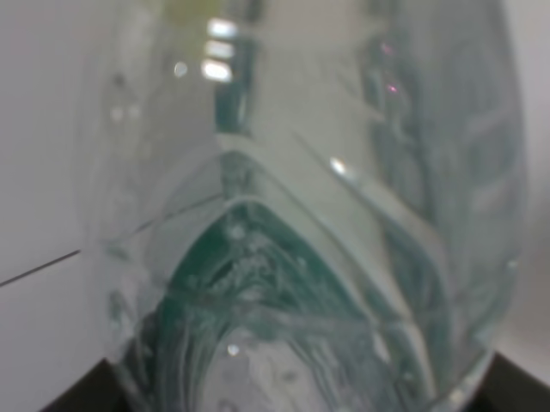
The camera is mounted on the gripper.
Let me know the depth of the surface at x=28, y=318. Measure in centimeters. 40.2
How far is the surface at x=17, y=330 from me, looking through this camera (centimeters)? 40.1
